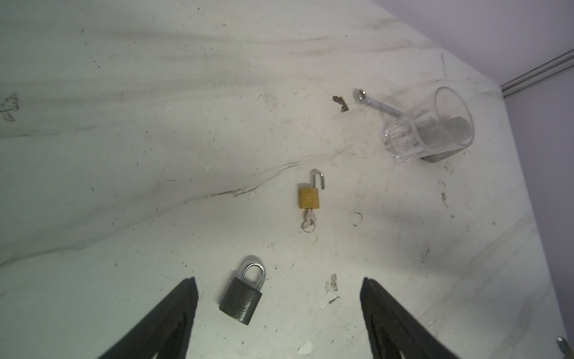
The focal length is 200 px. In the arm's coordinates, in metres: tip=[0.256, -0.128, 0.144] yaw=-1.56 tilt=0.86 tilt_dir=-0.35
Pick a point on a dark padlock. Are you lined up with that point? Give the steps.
Dark padlock: at (241, 300)
Going straight down, the gripper lands at: (232, 270)
Error right in the picture ≈ 0.009 m
Error up in the picture ≈ -0.024 m
Picture right, in the arm's axes = (cos(yaw), sin(yaw)) = (cos(-1.56), sin(-1.56)) = (0.011, -1.000)
Picture up, in the arm's axes = (-sin(yaw), cos(yaw)) = (1.000, 0.011)
Move = error right × picture right + error up × picture up = 0.009 × (0.011, -1.000) + (-0.024) × (1.000, 0.011) = (-0.024, -0.009) m
New position = tip + move = (0.256, -0.128) + (-0.024, -0.009) = (0.232, -0.137) m
Length of the move = √((-0.024)² + (-0.009)²) = 0.026 m
Lined up (within 0.02 m)? 0.026 ≥ 0.02, so no
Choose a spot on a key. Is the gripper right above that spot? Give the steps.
Key: at (308, 217)
Going straight down, the gripper lands at: (232, 270)
Error right in the picture ≈ 0.089 m
Error up in the picture ≈ 0.052 m
Picture right, in the arm's axes = (cos(yaw), sin(yaw)) = (cos(-1.56), sin(-1.56)) = (0.011, -1.000)
Picture up, in the arm's axes = (-sin(yaw), cos(yaw)) = (1.000, 0.011)
Move = error right × picture right + error up × picture up = 0.089 × (0.011, -1.000) + 0.052 × (1.000, 0.011) = (0.053, -0.088) m
New position = tip + move = (0.256, -0.128) + (0.053, -0.088) = (0.309, -0.216) m
Length of the move = √(0.053² + (-0.088)²) = 0.103 m
Lined up (within 0.02 m)? 0.103 ≥ 0.02, so no
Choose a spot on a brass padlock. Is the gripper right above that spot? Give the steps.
Brass padlock: at (308, 197)
Going straight down, the gripper lands at: (232, 270)
Error right in the picture ≈ 0.086 m
Error up in the picture ≈ 0.074 m
Picture right, in the arm's axes = (cos(yaw), sin(yaw)) = (cos(-1.56), sin(-1.56)) = (0.011, -1.000)
Picture up, in the arm's axes = (-sin(yaw), cos(yaw)) = (1.000, 0.011)
Move = error right × picture right + error up × picture up = 0.086 × (0.011, -1.000) + 0.074 × (1.000, 0.011) = (0.075, -0.085) m
New position = tip + move = (0.256, -0.128) + (0.075, -0.085) = (0.331, -0.213) m
Length of the move = √(0.075² + (-0.085)²) = 0.113 m
Lined up (within 0.02 m)? 0.113 ≥ 0.02, so no
